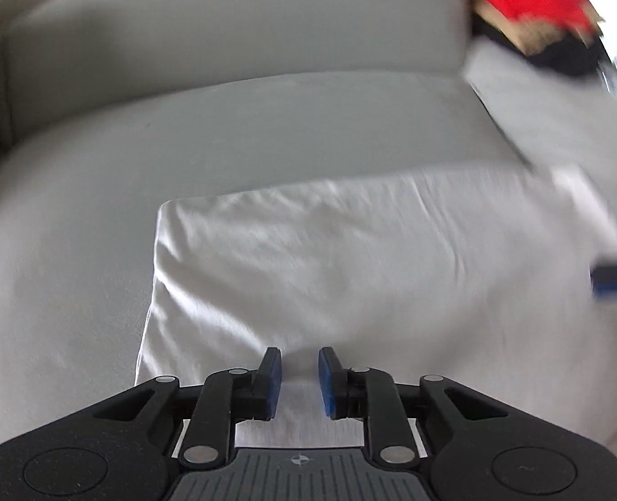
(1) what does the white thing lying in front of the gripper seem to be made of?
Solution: soft fabric
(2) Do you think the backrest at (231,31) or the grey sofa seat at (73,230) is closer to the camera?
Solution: Should be the grey sofa seat.
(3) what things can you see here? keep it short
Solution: white cloth, grey cushioned seat, black gripper, blurry red and black items
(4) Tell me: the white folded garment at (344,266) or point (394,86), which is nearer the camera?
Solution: The closer one is the white folded garment at (344,266).
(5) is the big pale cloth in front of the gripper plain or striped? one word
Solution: plain
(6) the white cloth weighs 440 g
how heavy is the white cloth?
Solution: 440 g
